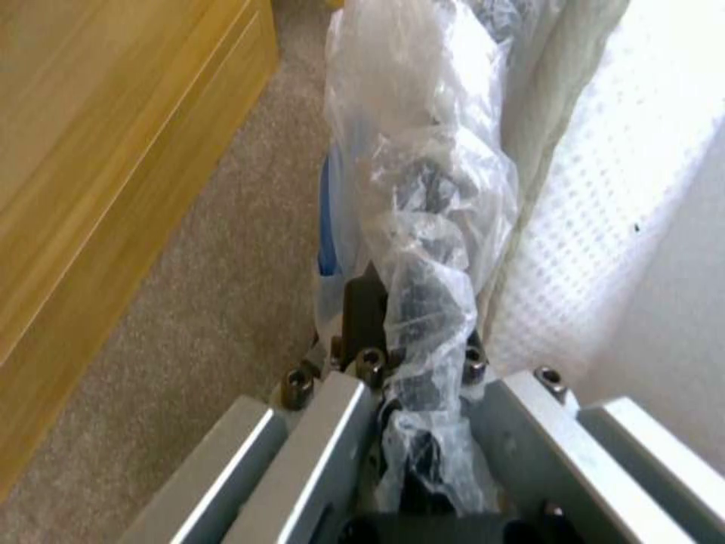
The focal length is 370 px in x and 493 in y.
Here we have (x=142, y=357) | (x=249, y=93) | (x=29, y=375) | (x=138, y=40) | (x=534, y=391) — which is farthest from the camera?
(x=249, y=93)

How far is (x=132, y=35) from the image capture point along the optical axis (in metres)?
0.31

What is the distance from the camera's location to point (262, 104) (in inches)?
16.26

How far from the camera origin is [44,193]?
280mm

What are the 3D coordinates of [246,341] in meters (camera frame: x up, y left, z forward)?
(-0.049, 0.111, 0.360)

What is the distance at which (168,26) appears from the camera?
1.047 ft

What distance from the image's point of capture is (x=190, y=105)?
320mm

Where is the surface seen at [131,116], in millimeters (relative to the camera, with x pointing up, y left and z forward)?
(97, 188, 299)

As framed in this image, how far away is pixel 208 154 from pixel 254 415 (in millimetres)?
338

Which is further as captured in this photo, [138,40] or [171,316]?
[171,316]

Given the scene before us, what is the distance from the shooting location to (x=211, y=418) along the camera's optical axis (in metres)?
0.34

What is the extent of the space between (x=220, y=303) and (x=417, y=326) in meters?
0.31

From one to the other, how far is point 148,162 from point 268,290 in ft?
0.45

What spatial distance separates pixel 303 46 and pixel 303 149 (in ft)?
0.34

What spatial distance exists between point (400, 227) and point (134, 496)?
34.4 centimetres

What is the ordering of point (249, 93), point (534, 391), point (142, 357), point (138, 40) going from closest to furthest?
point (534, 391) → point (138, 40) → point (142, 357) → point (249, 93)

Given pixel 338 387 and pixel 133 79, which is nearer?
pixel 338 387

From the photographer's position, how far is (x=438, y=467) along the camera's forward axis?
8.8cm

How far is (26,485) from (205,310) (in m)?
0.18

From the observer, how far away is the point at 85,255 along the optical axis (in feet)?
0.93

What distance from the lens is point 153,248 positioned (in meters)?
0.35

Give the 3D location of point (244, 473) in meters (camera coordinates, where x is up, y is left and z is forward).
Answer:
(-0.030, 0.024, 0.075)

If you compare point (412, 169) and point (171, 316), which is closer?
point (412, 169)
